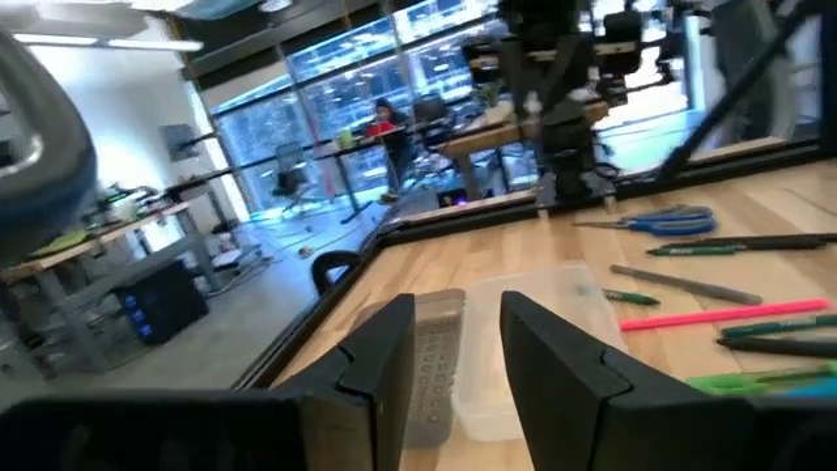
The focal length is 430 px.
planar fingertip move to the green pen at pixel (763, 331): Right: 26.0 cm, down: 12.6 cm
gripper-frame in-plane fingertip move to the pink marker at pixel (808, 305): Right: 30.6 cm, down: 11.2 cm
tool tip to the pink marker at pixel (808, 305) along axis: 20.9 cm
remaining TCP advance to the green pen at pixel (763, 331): 19.2 cm
